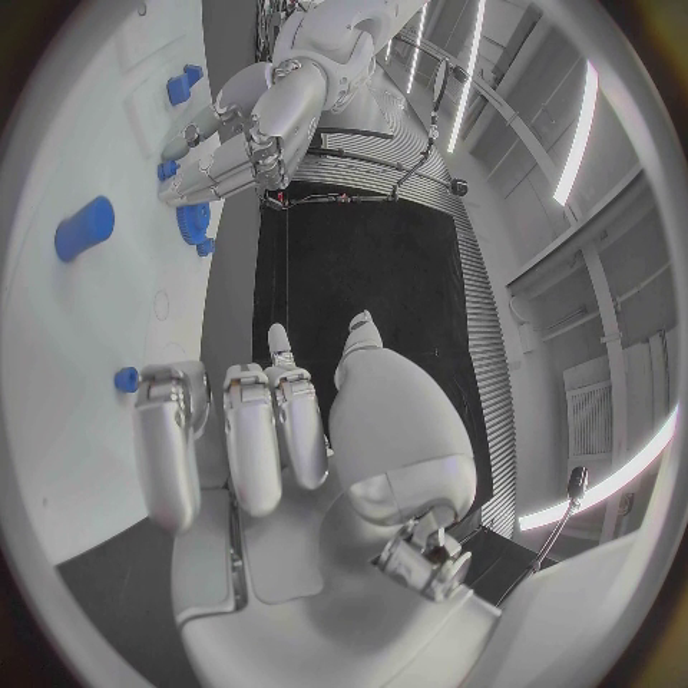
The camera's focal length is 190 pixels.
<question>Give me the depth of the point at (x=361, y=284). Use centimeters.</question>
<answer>about 108.3cm</answer>
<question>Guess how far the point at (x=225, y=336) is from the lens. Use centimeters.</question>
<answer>about 34.0cm</answer>
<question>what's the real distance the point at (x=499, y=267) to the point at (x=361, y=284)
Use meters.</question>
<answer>about 1.665m</answer>
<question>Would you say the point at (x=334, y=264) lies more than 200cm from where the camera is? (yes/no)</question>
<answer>no</answer>
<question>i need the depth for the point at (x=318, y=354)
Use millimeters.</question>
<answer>about 1030mm</answer>
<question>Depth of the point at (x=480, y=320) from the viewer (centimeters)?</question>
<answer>about 133.2cm</answer>
